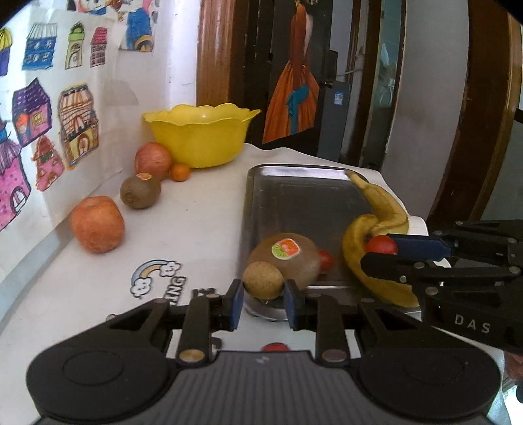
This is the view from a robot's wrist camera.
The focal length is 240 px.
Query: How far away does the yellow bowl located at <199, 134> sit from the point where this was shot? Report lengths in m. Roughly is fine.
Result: 0.35
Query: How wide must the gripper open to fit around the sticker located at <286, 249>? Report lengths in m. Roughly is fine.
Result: 0.02
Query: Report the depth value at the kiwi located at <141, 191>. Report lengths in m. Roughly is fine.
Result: 0.29
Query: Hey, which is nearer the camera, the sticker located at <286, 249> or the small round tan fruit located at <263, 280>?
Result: small round tan fruit
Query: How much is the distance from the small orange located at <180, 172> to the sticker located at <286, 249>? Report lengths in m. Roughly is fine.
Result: 0.27
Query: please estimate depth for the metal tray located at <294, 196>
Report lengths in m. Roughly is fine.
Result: 0.36
